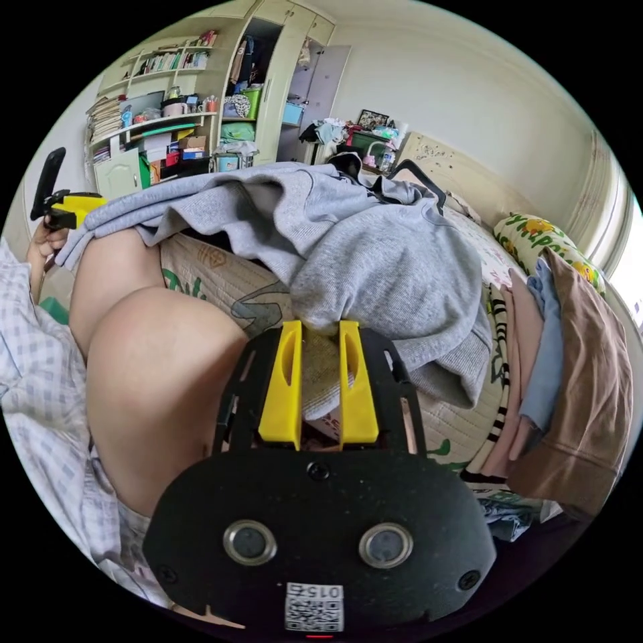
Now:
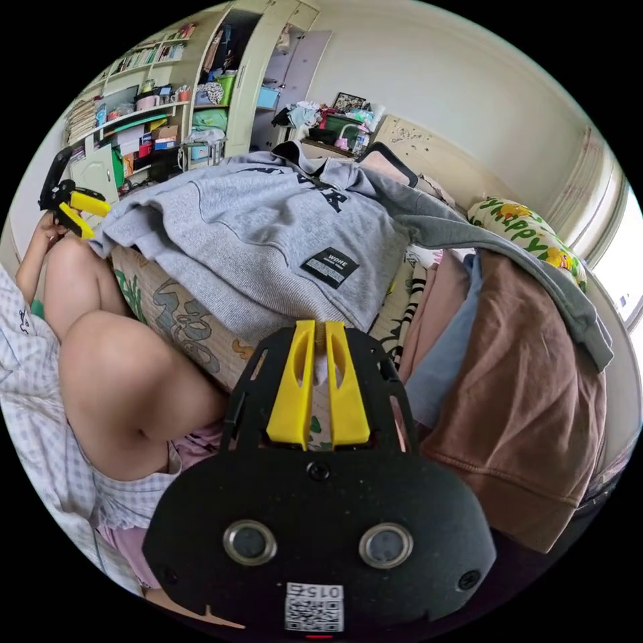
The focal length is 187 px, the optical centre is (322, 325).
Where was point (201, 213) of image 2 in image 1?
[310, 206]
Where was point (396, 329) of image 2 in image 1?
[497, 348]
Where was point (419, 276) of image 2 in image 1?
[498, 298]
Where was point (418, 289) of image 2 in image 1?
[501, 310]
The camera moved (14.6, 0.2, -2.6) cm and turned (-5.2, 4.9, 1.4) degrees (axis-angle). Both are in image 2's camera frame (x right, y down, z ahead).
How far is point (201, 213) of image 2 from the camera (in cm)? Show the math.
Same point in image 1: (310, 206)
Lens distortion: too large to triangulate
Depth ~ 21.7 cm
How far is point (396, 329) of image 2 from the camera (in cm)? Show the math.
Same point in image 1: (497, 348)
Lens distortion: too large to triangulate
Depth ~ 26.3 cm
